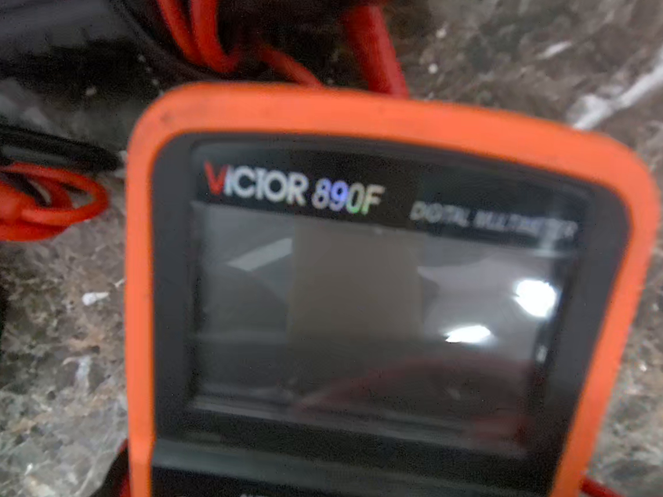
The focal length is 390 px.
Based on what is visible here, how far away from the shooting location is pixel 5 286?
0.11 metres

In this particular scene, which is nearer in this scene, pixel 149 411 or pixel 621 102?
pixel 149 411

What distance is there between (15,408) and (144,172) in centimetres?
10.4

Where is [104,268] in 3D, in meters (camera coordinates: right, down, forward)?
(-0.061, 0.005, 0.103)

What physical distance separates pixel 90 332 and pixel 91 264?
1.8cm

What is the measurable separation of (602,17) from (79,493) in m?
0.18

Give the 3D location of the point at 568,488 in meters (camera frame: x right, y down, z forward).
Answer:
(0.037, 0.035, 0.061)

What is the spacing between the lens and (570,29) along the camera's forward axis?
0.288 ft

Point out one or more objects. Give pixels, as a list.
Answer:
- orange multimeter [376, 305]

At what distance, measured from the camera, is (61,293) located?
0.10m

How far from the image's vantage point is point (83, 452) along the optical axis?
4.49 inches

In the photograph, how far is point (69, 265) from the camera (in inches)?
4.09

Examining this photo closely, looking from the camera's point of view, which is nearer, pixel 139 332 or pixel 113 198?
pixel 139 332

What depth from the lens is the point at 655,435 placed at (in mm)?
104

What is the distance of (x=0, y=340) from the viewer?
0.358 feet

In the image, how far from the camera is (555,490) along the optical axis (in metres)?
0.06

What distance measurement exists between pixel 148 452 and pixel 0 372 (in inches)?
3.26

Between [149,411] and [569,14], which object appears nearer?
[149,411]
